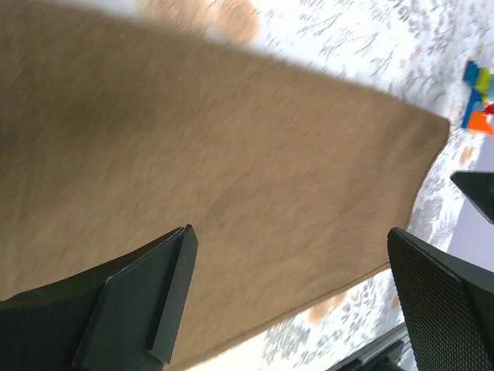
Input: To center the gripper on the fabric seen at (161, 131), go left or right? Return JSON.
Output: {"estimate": "left"}
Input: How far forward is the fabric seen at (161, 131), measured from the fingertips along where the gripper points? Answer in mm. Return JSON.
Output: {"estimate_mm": 64}
